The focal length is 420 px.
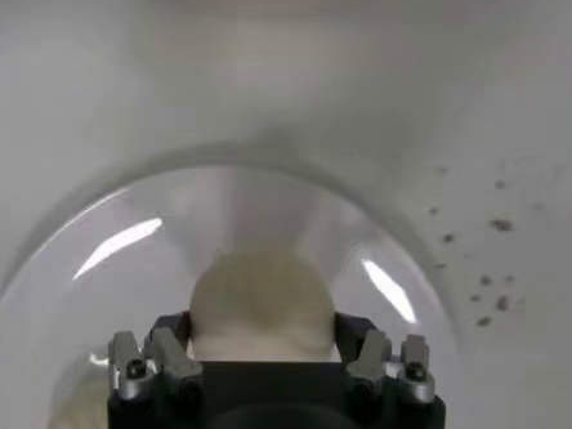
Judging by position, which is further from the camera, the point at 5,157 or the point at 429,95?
the point at 429,95

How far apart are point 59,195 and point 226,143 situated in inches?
4.88

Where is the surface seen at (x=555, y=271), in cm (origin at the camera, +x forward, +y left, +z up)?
(32.7, -19.5, -4.2)

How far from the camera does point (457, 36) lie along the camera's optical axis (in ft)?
1.09

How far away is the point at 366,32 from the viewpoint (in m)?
0.32

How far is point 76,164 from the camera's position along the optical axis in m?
0.29

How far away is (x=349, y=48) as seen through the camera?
32.0 cm

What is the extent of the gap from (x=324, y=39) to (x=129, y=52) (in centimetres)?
14.3

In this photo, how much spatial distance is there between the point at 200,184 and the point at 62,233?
0.311 feet

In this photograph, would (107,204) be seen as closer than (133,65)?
Yes

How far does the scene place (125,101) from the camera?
0.29 m

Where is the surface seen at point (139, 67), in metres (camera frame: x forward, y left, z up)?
(0.299, 0.107, 0.107)

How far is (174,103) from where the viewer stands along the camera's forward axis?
30.0 centimetres

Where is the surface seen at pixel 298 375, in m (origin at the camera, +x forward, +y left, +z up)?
(0.157, -0.004, -0.060)

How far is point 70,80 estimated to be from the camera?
291mm

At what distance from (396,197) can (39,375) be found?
0.28 meters

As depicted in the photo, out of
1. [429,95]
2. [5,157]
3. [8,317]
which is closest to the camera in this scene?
[8,317]

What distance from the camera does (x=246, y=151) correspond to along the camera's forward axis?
0.997 feet

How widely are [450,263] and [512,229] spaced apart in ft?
0.17

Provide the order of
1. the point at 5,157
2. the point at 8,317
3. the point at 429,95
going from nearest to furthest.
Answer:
the point at 8,317 < the point at 5,157 < the point at 429,95

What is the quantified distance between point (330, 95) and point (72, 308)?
9.24 inches

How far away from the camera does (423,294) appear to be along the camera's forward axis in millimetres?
287
